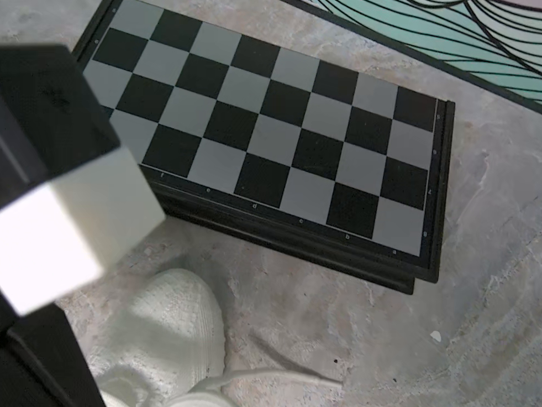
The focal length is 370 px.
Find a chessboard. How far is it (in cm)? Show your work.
Pixel: (285, 149)
Edges: (232, 234), (293, 51)
Apparent size = √((293 - 232)² + (234 - 51)²) = 193 px
Physical size ≈ 16.1 cm
Depth = focal length × physical size / apparent size = 370 × 16.1 / 193 = 30.9 cm
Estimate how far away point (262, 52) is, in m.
0.323
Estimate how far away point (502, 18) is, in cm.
36.6
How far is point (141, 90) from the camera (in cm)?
30.0
